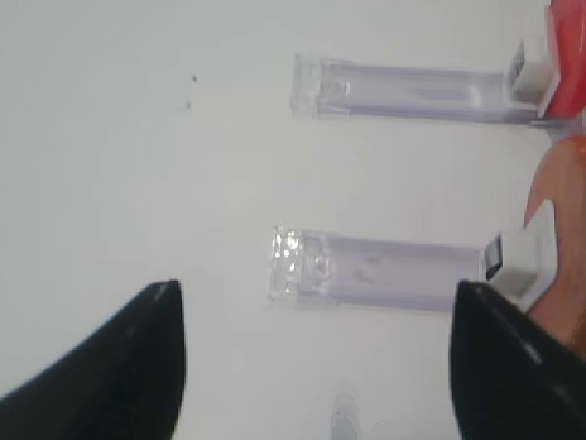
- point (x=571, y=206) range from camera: 24.7 cm
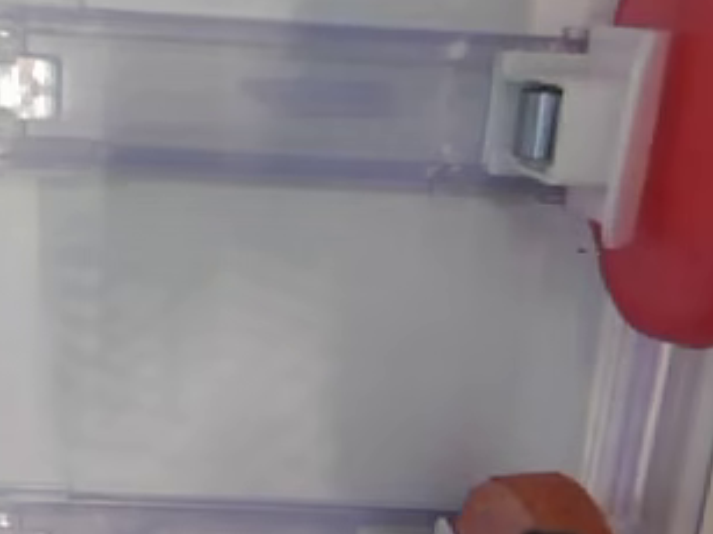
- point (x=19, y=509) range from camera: 26.6 cm
